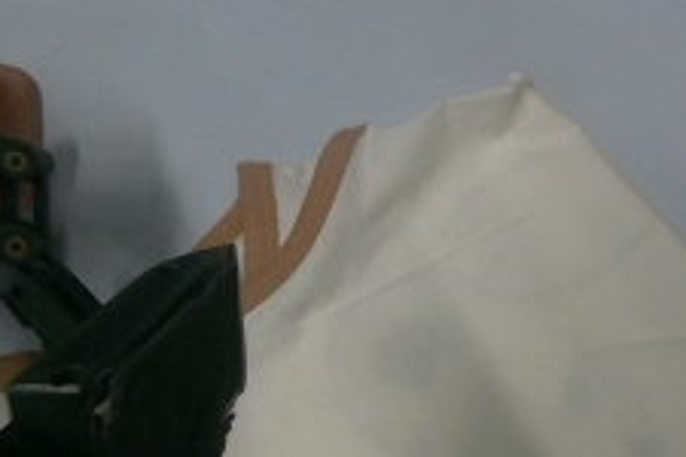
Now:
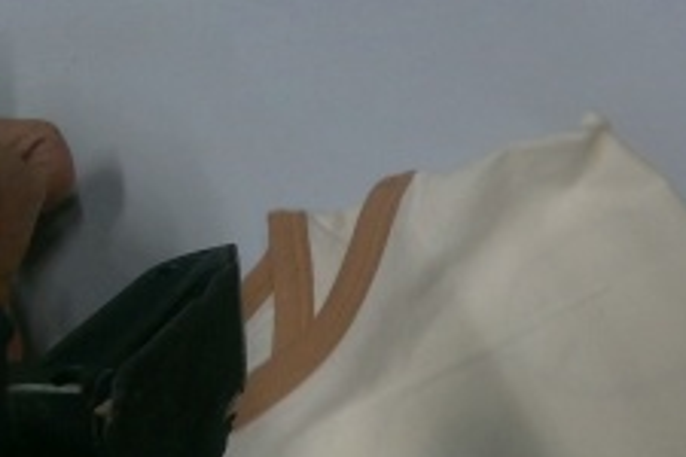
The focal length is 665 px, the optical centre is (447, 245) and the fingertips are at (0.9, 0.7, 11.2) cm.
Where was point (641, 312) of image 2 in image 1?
[557, 231]
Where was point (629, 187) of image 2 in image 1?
[549, 133]
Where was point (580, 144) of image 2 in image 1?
[507, 98]
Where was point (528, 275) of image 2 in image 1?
[463, 205]
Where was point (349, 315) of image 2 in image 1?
[309, 242]
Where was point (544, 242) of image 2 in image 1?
[477, 179]
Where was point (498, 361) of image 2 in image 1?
[437, 274]
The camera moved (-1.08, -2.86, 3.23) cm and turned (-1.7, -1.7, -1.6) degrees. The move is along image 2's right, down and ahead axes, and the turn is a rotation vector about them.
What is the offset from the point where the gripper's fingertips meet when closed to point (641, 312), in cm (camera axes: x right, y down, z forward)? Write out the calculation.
Match in image 1: (557, 231)
Lens distortion: small
Corrected for the turn = (557, 231) rotated by (1.7, 1.7, 1.6) degrees = (578, 214)
Shift in y = 214 - 312 = -98 px
Pixels from centre = 214 - 245 = -31 px
Depth = (focal length * move down - pixels from centre * move ahead) / shift = (665 * (-2.86) - (-31) * 3.23) / (-98) = (-1901.9 - (-100.13)) / (-98) = -1801.77 / (-98) = 18.4 cm
Right of the camera = (x - centre x) * depth / focal length = (641 - 447) * 18.4 / 665 = 5.4 cm
Down from the camera = (y - centre y) * depth / focal length = (312 - 245) * 18.4 / 665 = 1.9 cm
From the fingertips = (right, down, depth) - fingertips = (5.4, 1.9, 18.4) - (0.9, 0.7, 11.2) = (4.5, 1.2, 7.2) cm
Between the fingers? no
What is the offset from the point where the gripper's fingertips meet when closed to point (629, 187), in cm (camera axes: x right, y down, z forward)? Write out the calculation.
Match in image 1: (549, 133)
Lens distortion: small
Corrected for the turn = (549, 133) rotated by (1.7, 1.7, 1.6) degrees = (573, 115)
Shift in y = 115 - 187 = -72 px
Pixels from centre = 115 - 245 = -130 px
Depth = (focal length * move down - pixels from centre * move ahead) / shift = (665 * (-2.86) - (-130) * 3.23) / (-72) = (-1901.9 - (-419.9)) / (-72) = -1482 / (-72) = 20.6 cm
Right of the camera = (x - centre x) * depth / focal length = (629 - 447) * 20.6 / 665 = 5.6 cm
Down from the camera = (y - centre y) * depth / focal length = (187 - 245) * 20.6 / 665 = -1.8 cm
From the fingertips = (right, down, depth) - fingertips = (5.6, -1.8, 20.6) - (0.9, 0.7, 11.2) = (4.7, -2.5, 9.4) cm
Between the fingers? no
